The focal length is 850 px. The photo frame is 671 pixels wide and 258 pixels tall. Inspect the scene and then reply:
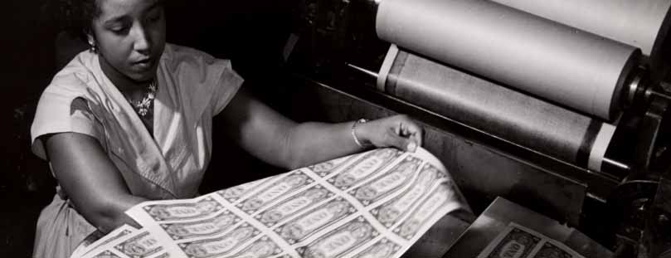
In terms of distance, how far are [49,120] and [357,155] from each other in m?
0.57

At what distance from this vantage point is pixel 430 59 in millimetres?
1710

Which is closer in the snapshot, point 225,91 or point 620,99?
point 620,99

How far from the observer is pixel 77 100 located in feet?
5.03

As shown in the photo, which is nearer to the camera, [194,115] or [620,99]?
[620,99]

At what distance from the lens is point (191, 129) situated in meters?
1.75

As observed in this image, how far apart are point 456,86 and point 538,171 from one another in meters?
0.23

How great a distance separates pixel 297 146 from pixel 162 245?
55 centimetres

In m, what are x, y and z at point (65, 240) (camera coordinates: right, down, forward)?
(-0.53, 0.22, 1.68)

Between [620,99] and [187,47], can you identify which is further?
[187,47]

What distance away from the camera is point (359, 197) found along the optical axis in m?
1.55

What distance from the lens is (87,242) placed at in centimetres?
138

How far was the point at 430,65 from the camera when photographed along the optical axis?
172 centimetres

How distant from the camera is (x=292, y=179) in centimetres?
158

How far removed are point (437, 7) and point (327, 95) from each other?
362mm

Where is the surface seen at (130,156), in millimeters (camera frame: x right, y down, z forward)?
(-392, 52, 1630)

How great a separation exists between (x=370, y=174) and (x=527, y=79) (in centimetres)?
34

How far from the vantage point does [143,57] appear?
1.54 metres

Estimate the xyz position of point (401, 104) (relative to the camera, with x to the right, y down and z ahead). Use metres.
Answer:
(0.14, -0.05, 1.77)

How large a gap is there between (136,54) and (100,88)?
11 cm

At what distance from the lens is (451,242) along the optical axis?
5.22ft
